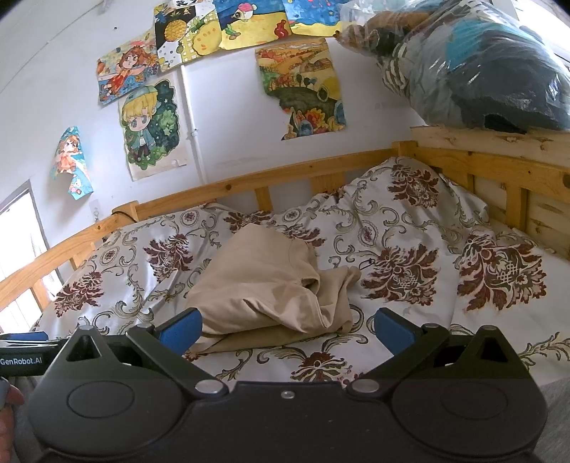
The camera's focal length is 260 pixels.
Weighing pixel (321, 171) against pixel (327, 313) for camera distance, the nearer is pixel (327, 313).
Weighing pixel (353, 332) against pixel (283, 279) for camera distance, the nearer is pixel (353, 332).
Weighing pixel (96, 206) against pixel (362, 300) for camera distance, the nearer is pixel (362, 300).
